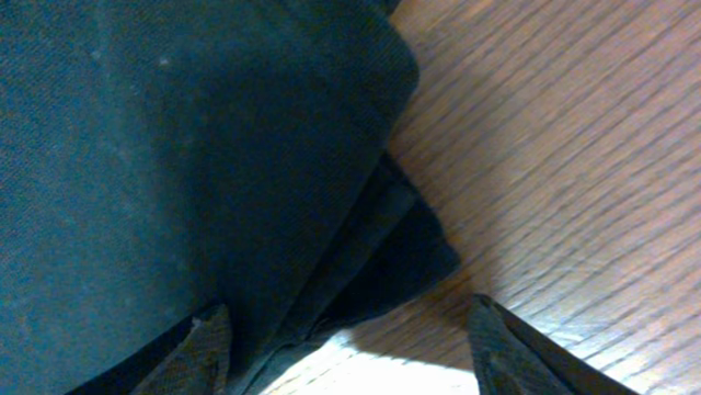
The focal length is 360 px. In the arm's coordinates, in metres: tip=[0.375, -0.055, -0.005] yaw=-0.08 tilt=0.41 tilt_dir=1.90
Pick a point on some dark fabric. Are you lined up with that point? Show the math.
Dark fabric: at (203, 190)
Going straight down, the gripper lands at: (346, 326)
Gap right in the picture ≈ -0.036 m
Gap up in the picture ≈ 0.036 m
Picture right, in the arm's axes = (cos(yaw), sin(yaw)) = (cos(-0.08), sin(-0.08)) = (0.997, -0.080)
Picture up, in the arm's axes = (-sin(yaw), cos(yaw)) = (0.080, 0.997)
Move = gap right × picture right + gap up × picture up = -0.036 × (0.997, -0.080) + 0.036 × (0.080, 0.997) = (-0.033, 0.039) m
Goal = tip + move = (0.375, -0.055) + (-0.033, 0.039) = (0.342, -0.016) m
Length of the move = √((-0.033)² + 0.039²) = 0.051 m
Lined up (within 0.02 m)? 0.051 ≥ 0.02, so no
